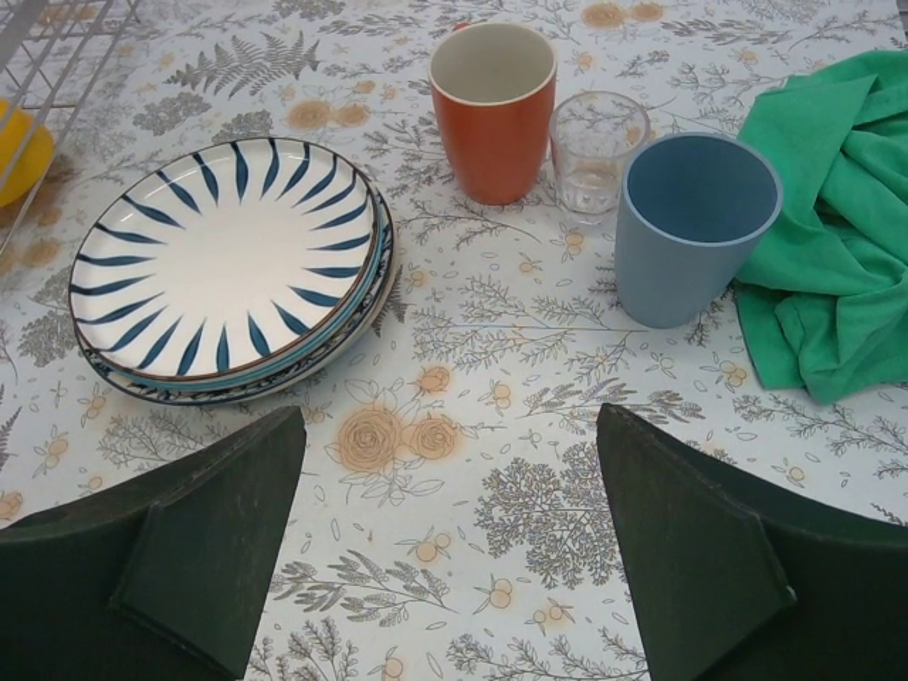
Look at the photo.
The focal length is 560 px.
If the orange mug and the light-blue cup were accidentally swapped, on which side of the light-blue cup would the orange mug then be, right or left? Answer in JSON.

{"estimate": "right"}

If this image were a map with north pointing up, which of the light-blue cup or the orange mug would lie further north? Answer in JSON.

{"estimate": "the orange mug"}

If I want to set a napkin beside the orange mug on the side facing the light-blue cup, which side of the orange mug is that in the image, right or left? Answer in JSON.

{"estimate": "right"}

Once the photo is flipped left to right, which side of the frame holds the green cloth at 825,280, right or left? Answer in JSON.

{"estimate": "left"}

